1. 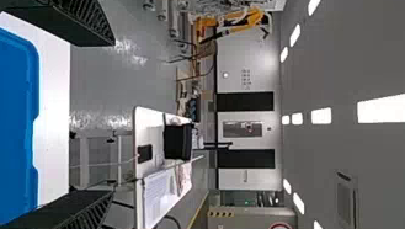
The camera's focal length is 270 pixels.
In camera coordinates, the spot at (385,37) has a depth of 2.81 m.
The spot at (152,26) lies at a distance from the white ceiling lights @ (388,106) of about 2.98 m.
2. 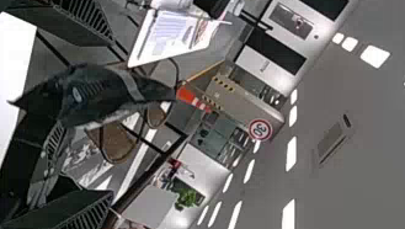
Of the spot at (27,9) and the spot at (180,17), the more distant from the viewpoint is the spot at (180,17).
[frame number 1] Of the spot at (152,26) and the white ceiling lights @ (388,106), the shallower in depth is the white ceiling lights @ (388,106).
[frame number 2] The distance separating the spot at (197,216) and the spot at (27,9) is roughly 10.24 m.
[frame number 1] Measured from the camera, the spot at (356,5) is 3.46 m away.
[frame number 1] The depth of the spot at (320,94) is 5.02 m.
